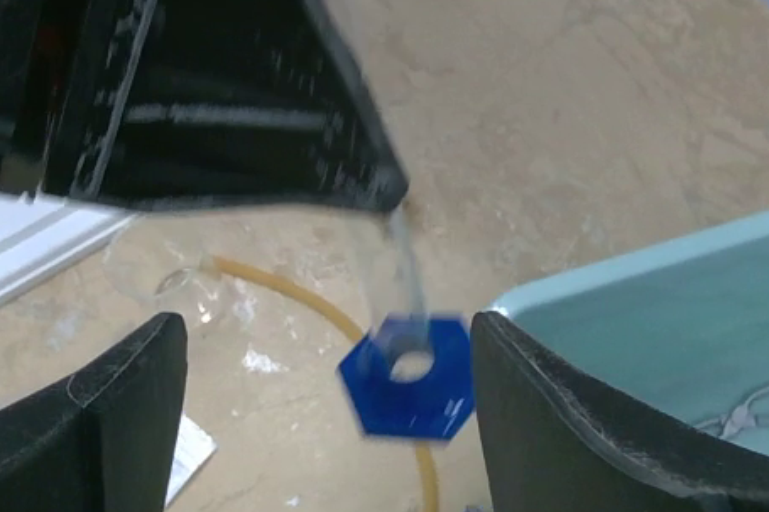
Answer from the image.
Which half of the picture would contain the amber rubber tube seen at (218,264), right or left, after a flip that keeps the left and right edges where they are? left
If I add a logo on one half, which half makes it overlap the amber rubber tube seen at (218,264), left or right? left
